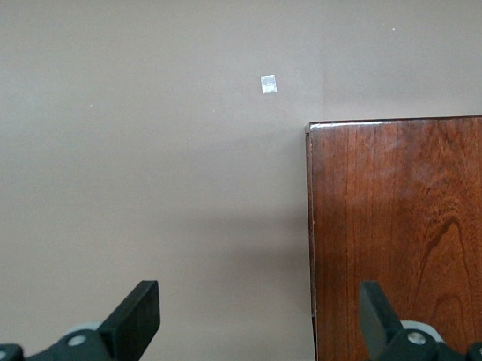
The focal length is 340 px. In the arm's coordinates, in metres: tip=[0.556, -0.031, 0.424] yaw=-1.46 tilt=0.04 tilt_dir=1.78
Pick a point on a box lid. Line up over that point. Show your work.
Box lid: pixel (427, 235)
Going straight down, the gripper lands at: (286, 173)
Error right in the picture ≈ 0.164 m
Error up in the picture ≈ -0.046 m
Picture right, in the arm's axes = (cos(yaw), sin(yaw)) = (cos(-1.46), sin(-1.46)) = (0.111, -0.994)
Picture up, in the arm's axes = (-sin(yaw), cos(yaw)) = (0.994, 0.111)
Move = error right * picture right + error up * picture up = 0.164 * (0.111, -0.994) + (-0.046) * (0.994, 0.111) = (-0.028, -0.168) m
Goal = tip + move = (0.556, -0.031) + (-0.028, -0.168) = (0.528, -0.199) m
Length of the move = sqrt((-0.028)^2 + (-0.168)^2) = 0.170 m
Already lined up (within 0.02 m)? 0.170 >= 0.02, so no
